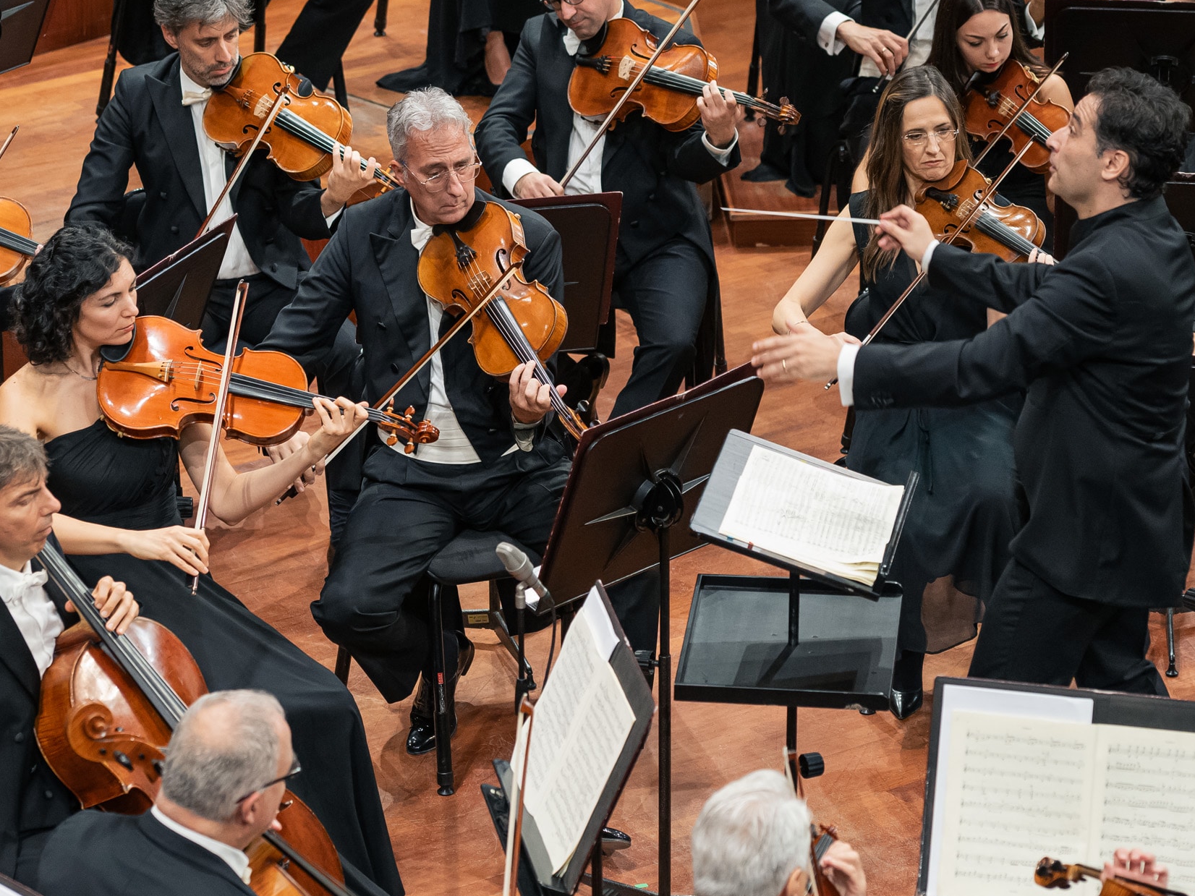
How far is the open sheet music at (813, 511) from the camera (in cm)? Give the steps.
Endpoints: (708, 478), (896, 544)
Real size ≈ 30.5 cm
Apparent size = √((896 − 708)² + (544 − 478)²) = 199 px
Focal length ≈ 4680 px
Distance = focal length × real size / apparent size = 4680 × 30.5 / 199 = 717.3 cm
